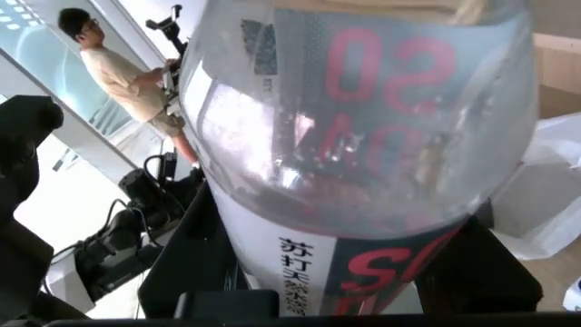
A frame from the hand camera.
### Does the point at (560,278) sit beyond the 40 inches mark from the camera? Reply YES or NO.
NO

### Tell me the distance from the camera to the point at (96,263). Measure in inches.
22.2 inches

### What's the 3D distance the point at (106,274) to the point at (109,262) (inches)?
0.9 inches

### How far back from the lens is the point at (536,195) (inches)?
23.6 inches

